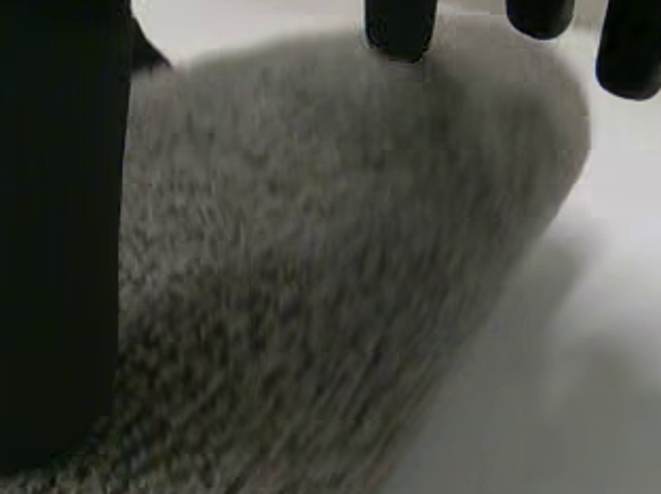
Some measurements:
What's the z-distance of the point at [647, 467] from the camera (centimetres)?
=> about 21.0 centimetres
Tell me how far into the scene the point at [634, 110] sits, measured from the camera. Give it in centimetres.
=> about 45.4 centimetres
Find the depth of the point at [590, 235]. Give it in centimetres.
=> about 32.4 centimetres
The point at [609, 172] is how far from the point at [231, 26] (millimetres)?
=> about 310 millimetres
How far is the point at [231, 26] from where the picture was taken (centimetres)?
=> about 58.8 centimetres
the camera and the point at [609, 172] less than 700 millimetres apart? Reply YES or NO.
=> YES
